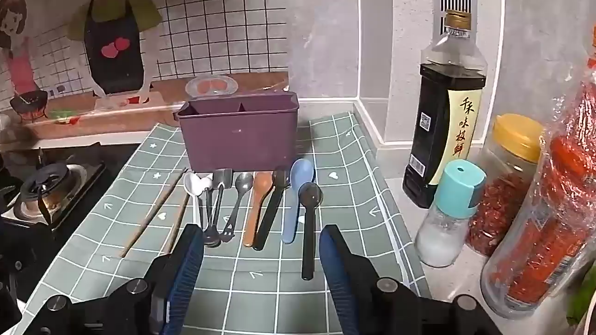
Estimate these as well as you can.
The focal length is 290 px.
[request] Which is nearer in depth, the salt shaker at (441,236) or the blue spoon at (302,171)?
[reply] The salt shaker.
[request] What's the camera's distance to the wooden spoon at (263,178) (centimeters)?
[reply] 43.7 cm.
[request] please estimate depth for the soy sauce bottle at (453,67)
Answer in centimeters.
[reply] 26.1 cm.
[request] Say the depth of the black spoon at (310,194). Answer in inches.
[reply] 15.6 in.
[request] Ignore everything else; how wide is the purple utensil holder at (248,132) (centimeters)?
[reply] 17.8 cm.
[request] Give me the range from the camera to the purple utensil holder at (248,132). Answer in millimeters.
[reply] 434 mm.
